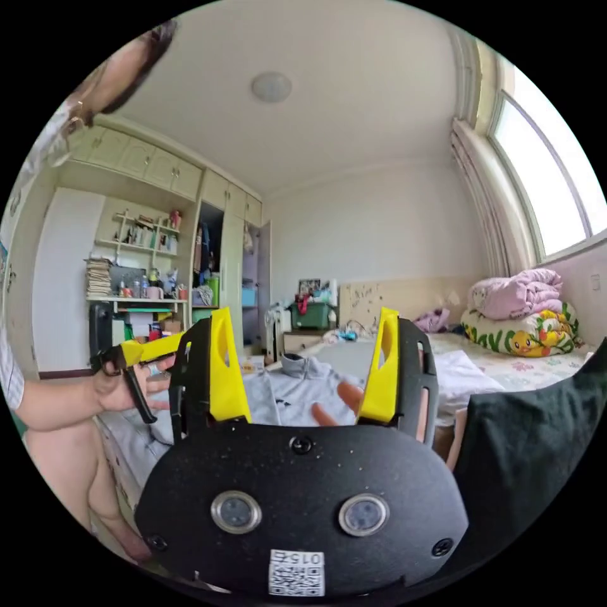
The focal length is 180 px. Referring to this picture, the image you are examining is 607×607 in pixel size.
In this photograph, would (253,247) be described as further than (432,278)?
Yes

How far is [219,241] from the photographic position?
8.452 feet

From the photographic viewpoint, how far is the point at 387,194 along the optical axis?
2.290 m

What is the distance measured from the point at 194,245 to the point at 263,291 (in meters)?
1.467

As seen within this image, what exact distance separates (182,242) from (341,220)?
250.4 centimetres

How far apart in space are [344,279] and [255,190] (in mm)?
2526

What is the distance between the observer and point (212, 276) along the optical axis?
2481 millimetres

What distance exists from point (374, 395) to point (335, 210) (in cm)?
313.0

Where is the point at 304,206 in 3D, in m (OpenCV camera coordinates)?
(0.011, -1.830, 2.934)

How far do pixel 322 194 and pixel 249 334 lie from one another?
286.5cm

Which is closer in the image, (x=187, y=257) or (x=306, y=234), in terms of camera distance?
(x=187, y=257)

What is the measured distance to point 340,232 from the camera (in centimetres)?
264.1

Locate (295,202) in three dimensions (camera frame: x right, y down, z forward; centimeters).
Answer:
(-15.5, -198.5, 301.8)

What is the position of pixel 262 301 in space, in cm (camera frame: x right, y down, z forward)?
(-77.6, -10.2, 324.4)

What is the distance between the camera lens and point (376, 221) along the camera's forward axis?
7.837 ft

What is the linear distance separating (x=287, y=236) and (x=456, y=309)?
293.0 centimetres

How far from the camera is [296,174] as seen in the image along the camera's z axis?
2693mm

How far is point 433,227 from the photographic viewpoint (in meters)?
2.005

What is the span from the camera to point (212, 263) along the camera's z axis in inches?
99.77

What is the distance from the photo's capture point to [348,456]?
4.0 centimetres
